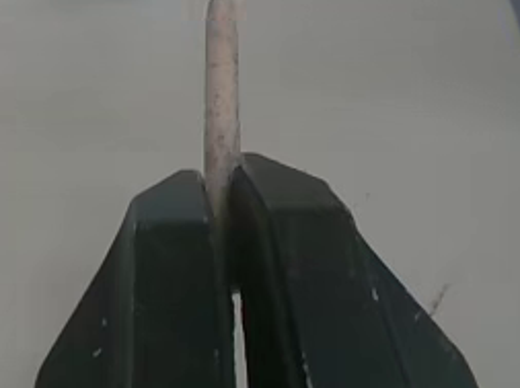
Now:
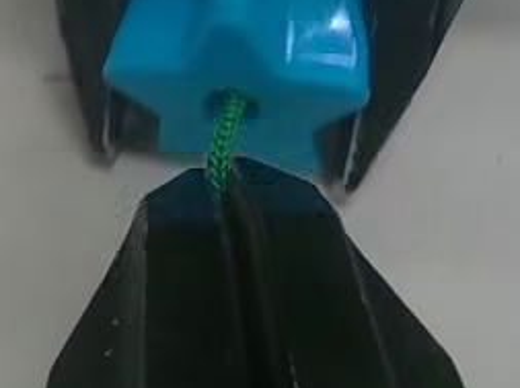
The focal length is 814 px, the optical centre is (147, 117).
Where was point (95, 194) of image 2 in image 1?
[163, 10]
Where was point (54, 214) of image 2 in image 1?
[141, 17]
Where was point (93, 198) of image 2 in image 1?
[162, 12]
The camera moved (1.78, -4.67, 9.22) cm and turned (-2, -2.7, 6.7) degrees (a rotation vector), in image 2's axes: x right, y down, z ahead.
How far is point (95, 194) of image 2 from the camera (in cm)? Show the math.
In image 1: (163, 10)
Lens distortion: small
Corrected for the turn = (163, 10) rotated by (2, 2.7, -6.7) degrees = (187, -23)
Shift in y = -23 - 194 = -217 px
Pixels from centre = -23 - 117 = -140 px
Depth = (focal length * move down - pixels from centre * move ahead) / shift = (814 * (-4.67) - (-140) * 9.22) / (-217) = (-3801.38 - (-1290.8)) / (-217) = -2510.58 / (-217) = 11.6 cm
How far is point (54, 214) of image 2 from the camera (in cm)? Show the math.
In image 1: (141, 17)
Lens distortion: small
Corrected for the turn = (141, 17) rotated by (2, 2.7, -6.7) degrees = (166, -13)
Shift in y = -13 - 214 = -227 px
Pixels from centre = -13 - 117 = -130 px
Depth = (focal length * move down - pixels from centre * move ahead) / shift = (814 * (-4.67) - (-130) * 9.22) / (-227) = (-3801.38 - (-1198.6)) / (-227) = -2602.78 / (-227) = 11.5 cm
